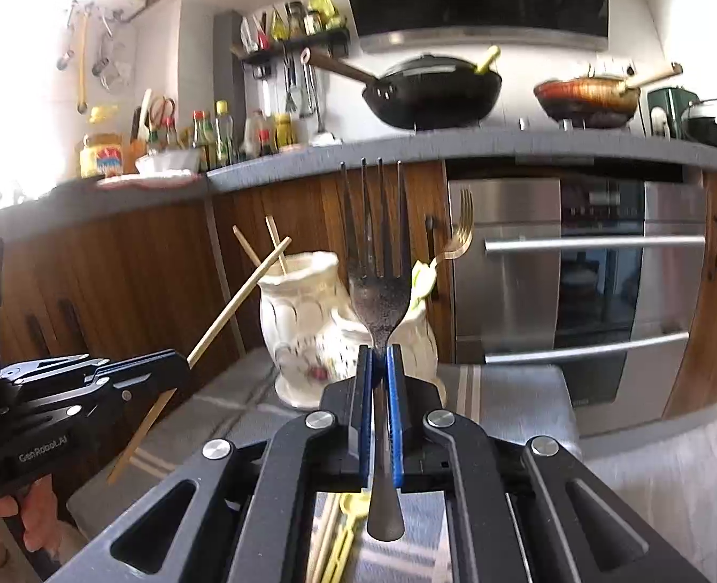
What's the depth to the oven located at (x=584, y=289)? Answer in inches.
20.1

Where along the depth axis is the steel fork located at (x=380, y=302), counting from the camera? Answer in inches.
5.6

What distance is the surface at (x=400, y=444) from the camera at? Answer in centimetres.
7.5

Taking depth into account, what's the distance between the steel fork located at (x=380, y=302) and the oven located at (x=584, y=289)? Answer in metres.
0.551

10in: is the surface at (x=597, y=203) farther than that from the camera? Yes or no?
Yes

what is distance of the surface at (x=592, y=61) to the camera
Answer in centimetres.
72.6

